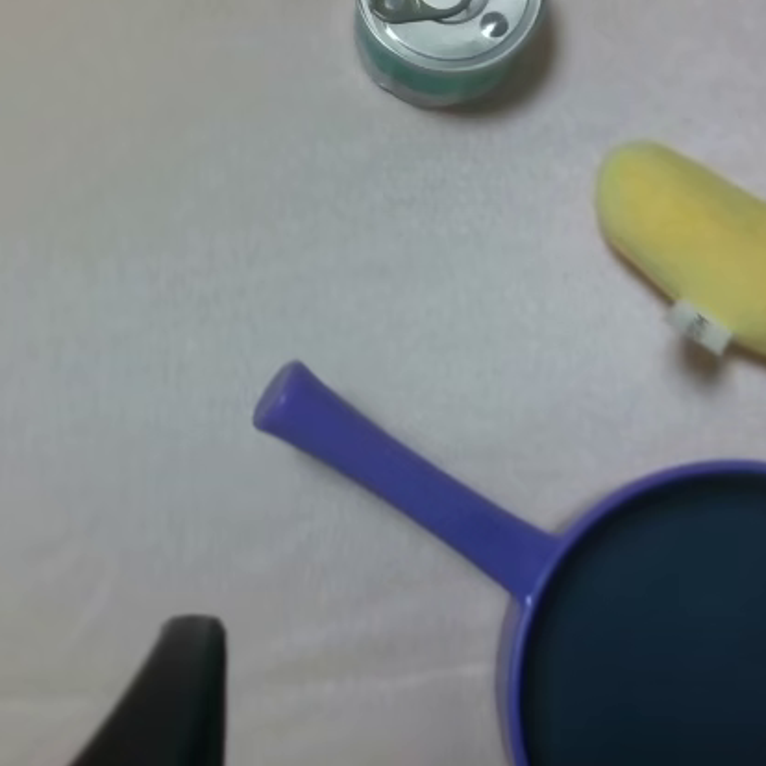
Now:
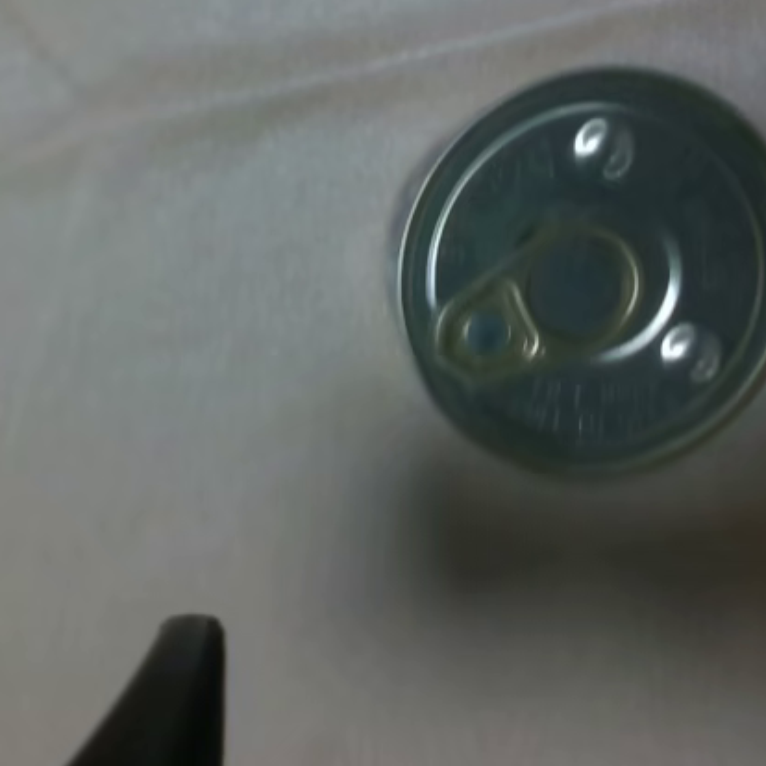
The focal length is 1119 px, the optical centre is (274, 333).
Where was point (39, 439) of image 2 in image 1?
[147, 81]
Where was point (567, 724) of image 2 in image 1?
[431, 293]
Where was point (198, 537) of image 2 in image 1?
[227, 149]
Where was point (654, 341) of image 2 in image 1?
[485, 27]
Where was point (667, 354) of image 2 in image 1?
[491, 35]
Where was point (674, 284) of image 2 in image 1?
[497, 0]
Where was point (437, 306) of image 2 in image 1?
out of view
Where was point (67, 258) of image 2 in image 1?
out of view
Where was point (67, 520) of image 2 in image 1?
[154, 128]
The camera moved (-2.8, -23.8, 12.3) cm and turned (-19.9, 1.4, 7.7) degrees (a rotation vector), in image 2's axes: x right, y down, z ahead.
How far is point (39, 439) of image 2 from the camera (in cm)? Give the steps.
Same point in image 1: (147, 81)
Lens distortion: small
Corrected for the turn = (147, 81) rotated by (19.9, -1.4, -7.7) degrees = (30, -357)
Disparity in y = -357 - 439 = -796 px
Pixels from centre = -357 - 333 = -690 px
Depth = (focal length × move down - pixels from centre × move ahead) / disparity = (1119 × (-23.8) - (-690) × 12.3) / (-796) = (-26632.2 - (-8487)) / (-796) = -18145.2 / (-796) = 22.8 cm
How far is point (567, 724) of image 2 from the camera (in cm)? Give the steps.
Same point in image 1: (431, 293)
Lens distortion: small
Corrected for the turn = (431, 293) rotated by (19.9, -1.4, -7.7) degrees = (380, -137)
Disparity in y = -137 - 724 = -861 px
Pixels from centre = -137 - 333 = -470 px
Depth = (focal length × move down - pixels from centre × move ahead) / disparity = (1119 × (-23.8) - (-470) × 12.3) / (-861) = (-26632.2 - (-5781)) / (-861) = -20851.2 / (-861) = 24.2 cm
